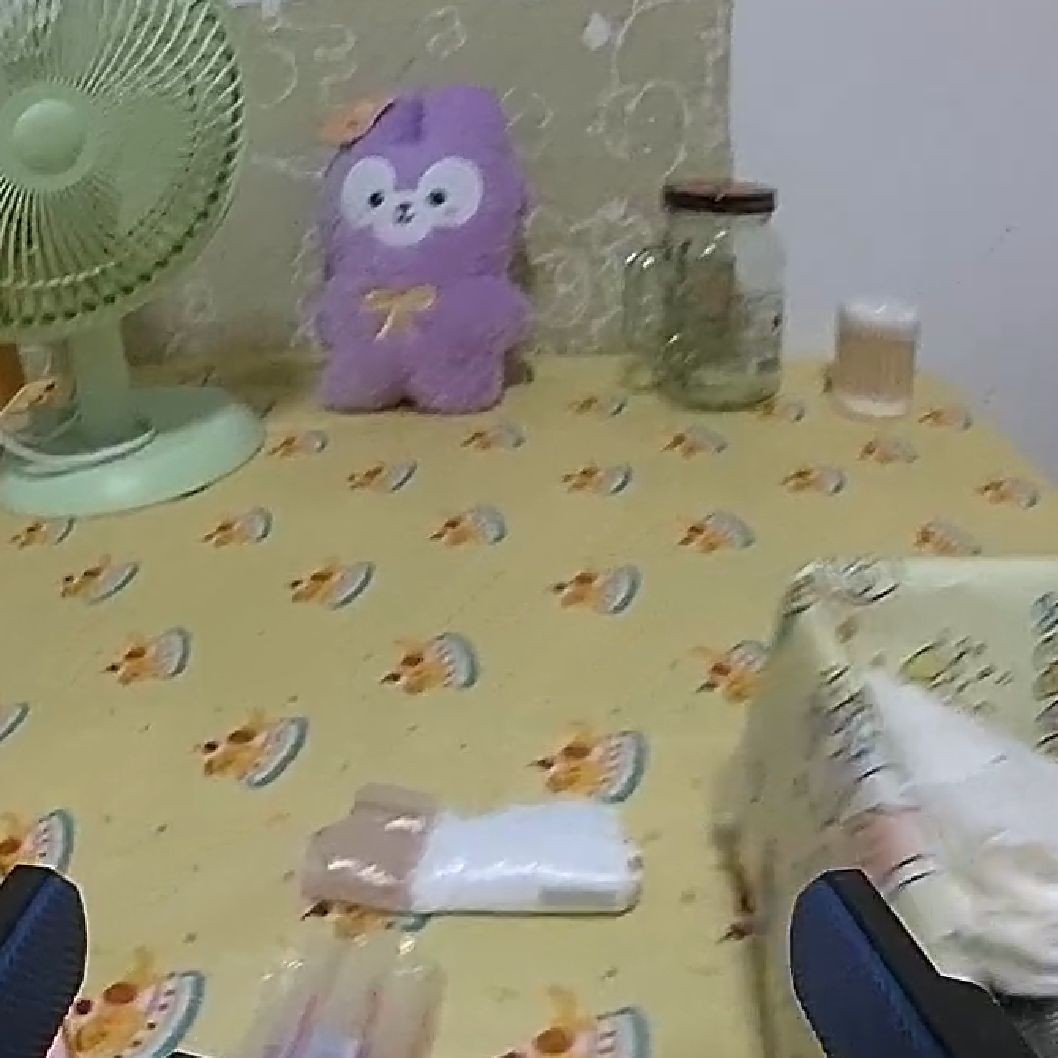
closer one (the green fan, the purple plush toy):
The green fan
closer one (the big yellow table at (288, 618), the small pink-and-white pack):
The small pink-and-white pack
the small pink-and-white pack max extent:
9.5 cm
